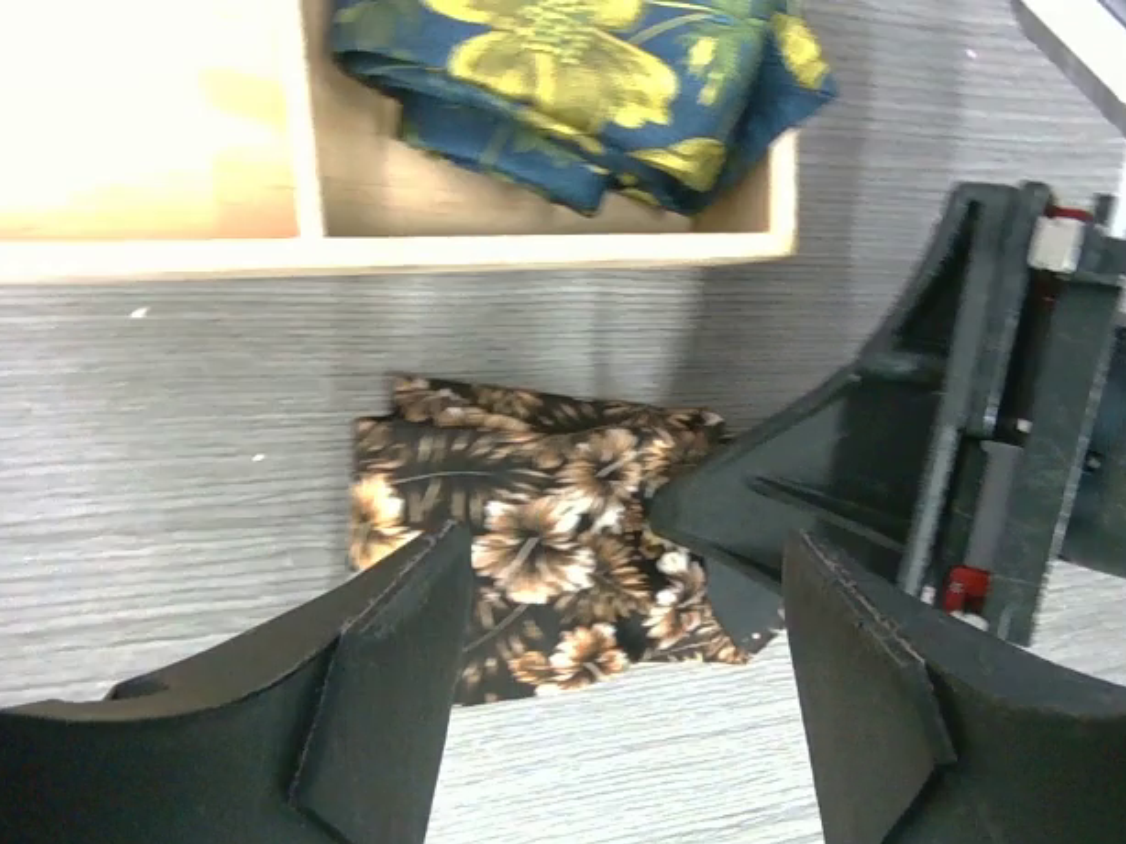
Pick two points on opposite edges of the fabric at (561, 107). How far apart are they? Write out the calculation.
Actual size ≈ 9.3 cm
Endpoints: (400, 107), (818, 107)
Size in pixels = 818 - 400 = 418 px
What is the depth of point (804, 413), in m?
0.19
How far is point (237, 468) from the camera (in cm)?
21.1
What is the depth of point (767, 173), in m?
0.19
